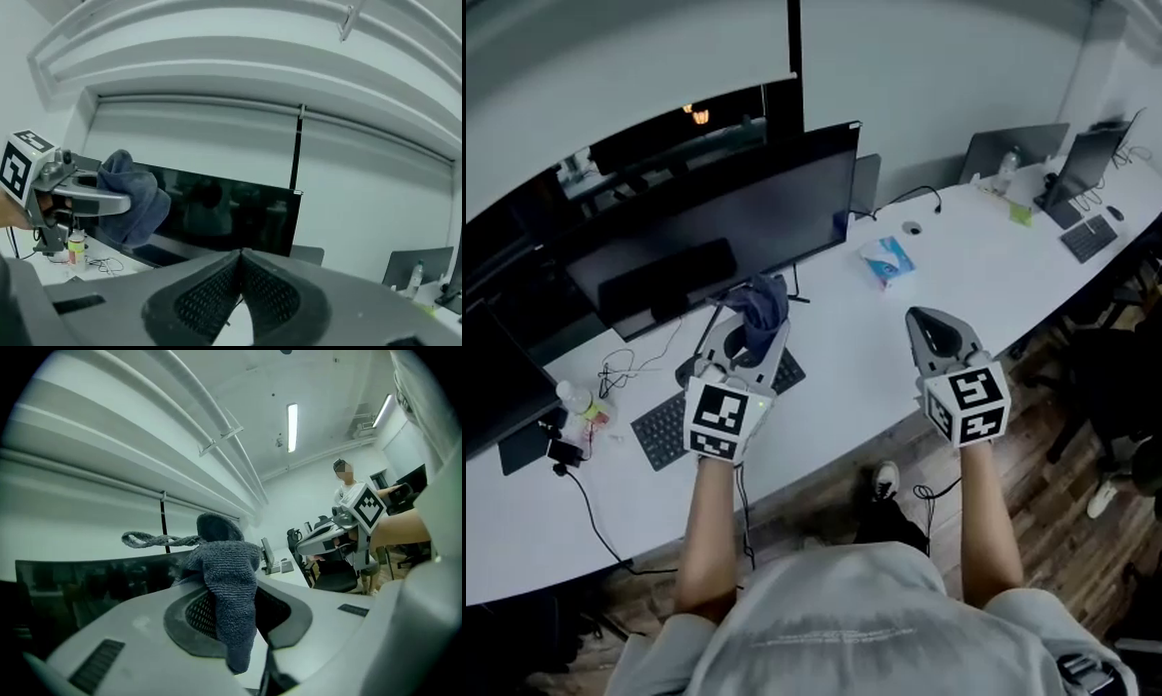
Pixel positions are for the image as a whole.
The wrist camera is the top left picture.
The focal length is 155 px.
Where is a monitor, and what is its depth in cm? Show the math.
Position in the image: (223, 210)
Endpoints: (207, 249), (219, 178)
Size in pixels = sqrt((219 - 207)**2 + (249 - 178)**2) = 72 px
True size ~ 22.8 cm
Depth = focal length * true size / size in pixels = 155 * 22.8 / 72 = 49.1 cm
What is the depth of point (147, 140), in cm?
97.5
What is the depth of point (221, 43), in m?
0.744
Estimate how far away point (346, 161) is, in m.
0.880
